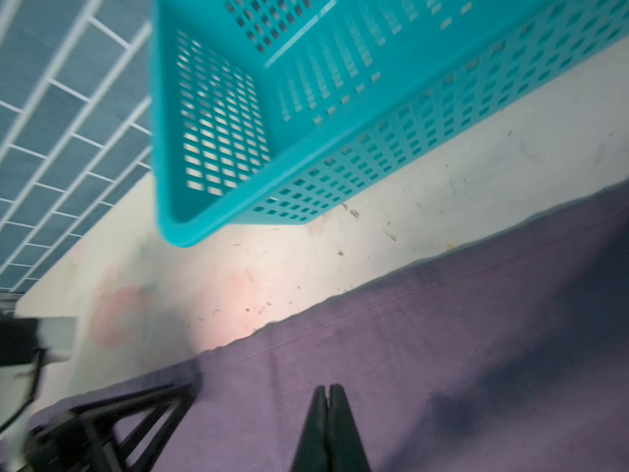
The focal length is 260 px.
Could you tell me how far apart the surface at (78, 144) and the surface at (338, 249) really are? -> 41 cm
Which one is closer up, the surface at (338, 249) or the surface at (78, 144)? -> the surface at (338, 249)
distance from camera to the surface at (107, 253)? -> 44 cm
